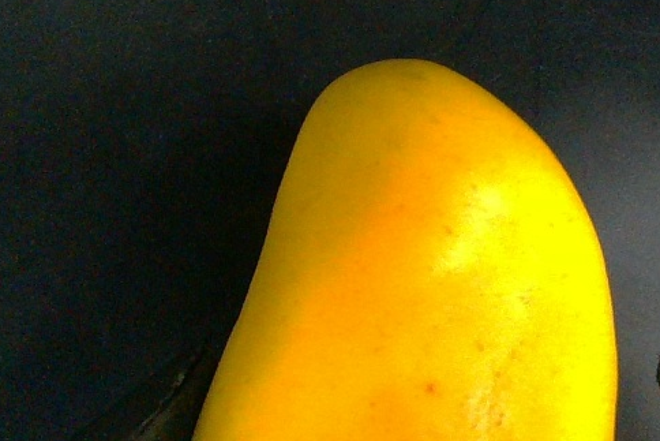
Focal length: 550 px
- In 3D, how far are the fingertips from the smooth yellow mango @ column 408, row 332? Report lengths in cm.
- 3.4 centimeters from the fingertips.
